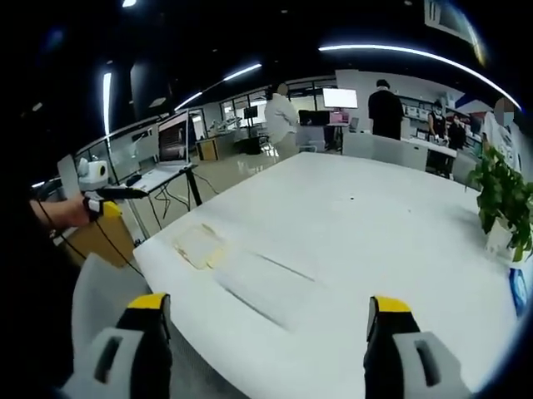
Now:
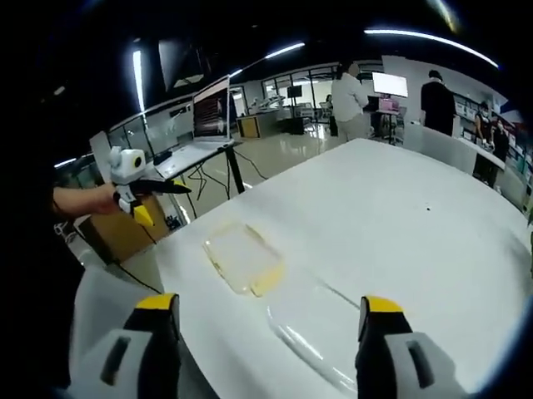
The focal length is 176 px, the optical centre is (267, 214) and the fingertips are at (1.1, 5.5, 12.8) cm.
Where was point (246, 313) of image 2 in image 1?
[204, 279]
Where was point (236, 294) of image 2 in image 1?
[197, 269]
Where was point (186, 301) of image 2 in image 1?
[163, 281]
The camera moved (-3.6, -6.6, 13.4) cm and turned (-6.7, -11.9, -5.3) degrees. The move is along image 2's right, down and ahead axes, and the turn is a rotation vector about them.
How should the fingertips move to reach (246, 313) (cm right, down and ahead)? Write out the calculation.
Match in image 1: (204, 279)
Lens distortion: too large to triangulate
Depth ≈ 23.9 cm
Right of the camera ≈ -3.3 cm
Down from the camera ≈ 15.4 cm
From the fingertips = (right, down, depth) - fingertips = (-3.3, 15.4, 23.9) - (1.1, 5.5, 12.8) = (-4.4, 9.9, 11.1) cm
If I closed now, would that point be between the fingertips? no
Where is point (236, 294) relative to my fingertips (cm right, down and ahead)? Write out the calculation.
Match in image 1: (197, 269)
Lens distortion: small
With the camera's turn undone = (197, 269) rotated by (6.7, 11.9, 5.3) degrees = (234, 240)
Disparity in y = 240 - 294 = -54 px
Pixels from centre = 240 - 214 = 26 px
Depth = (focal length * move down - pixels from centre * move ahead) / disparity = (176 * (-6.6) - 26 * 13.4) / (-54) = (-1161.6 - 348.4) / (-54) = -1510 / (-54) = 28.0 cm
Right of the camera ≈ -5.4 cm
Down from the camera ≈ 14.0 cm
From the fingertips = (right, down, depth) - fingertips = (-5.4, 14.0, 28.0) - (1.1, 5.5, 12.8) = (-6.5, 8.5, 15.2) cm
If I closed now, would that point be between the fingertips? no
